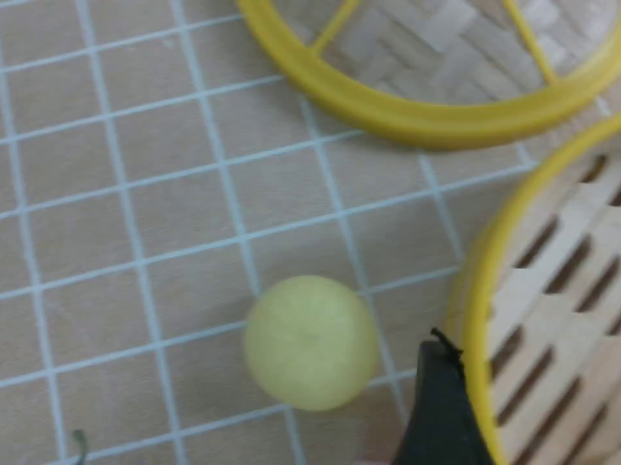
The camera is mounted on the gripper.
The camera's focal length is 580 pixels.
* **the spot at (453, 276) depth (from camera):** 259 mm
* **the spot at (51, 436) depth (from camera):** 250 mm
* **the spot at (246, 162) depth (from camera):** 283 mm
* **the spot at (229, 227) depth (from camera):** 274 mm
